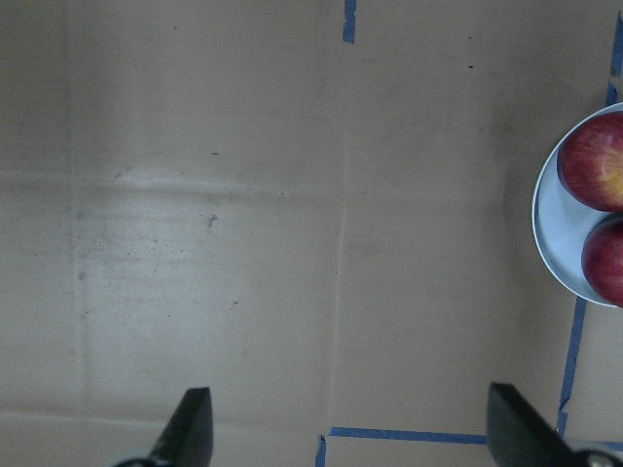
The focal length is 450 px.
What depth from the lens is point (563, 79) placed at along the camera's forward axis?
0.392 meters

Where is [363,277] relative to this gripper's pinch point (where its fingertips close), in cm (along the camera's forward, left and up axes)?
(26.2, -3.5, 1.6)

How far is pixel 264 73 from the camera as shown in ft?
1.298

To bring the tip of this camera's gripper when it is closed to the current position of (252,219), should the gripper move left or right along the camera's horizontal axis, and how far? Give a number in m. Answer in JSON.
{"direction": "left", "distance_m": 0.068}

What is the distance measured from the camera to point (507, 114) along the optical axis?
0.397 metres

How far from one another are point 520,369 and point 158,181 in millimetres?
384

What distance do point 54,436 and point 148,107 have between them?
1.114 feet

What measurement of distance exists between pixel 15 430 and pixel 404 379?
0.392 m

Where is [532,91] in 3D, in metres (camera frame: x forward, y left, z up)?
(0.394, -0.191, 0.124)

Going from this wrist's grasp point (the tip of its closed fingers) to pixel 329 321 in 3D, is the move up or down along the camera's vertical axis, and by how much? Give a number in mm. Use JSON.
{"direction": "down", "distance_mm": 26}

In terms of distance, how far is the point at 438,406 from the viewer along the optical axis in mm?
441

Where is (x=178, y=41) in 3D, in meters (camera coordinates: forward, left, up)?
(0.393, 0.117, 0.167)

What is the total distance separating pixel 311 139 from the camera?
404mm

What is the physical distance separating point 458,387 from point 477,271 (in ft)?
0.379

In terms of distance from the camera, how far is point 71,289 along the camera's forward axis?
42.8 cm

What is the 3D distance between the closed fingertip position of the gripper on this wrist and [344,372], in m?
0.288

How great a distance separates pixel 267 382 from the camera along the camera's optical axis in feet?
1.442

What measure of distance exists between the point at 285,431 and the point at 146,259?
21.6cm

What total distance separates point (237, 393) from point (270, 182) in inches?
8.19

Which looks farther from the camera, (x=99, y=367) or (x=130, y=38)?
(x=99, y=367)

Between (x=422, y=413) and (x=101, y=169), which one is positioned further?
(x=422, y=413)

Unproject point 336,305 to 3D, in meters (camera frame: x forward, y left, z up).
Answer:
(0.427, -0.021, -0.067)

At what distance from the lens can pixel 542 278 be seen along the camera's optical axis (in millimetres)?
420

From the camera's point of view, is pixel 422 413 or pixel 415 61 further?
pixel 422 413

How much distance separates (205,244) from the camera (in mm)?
420
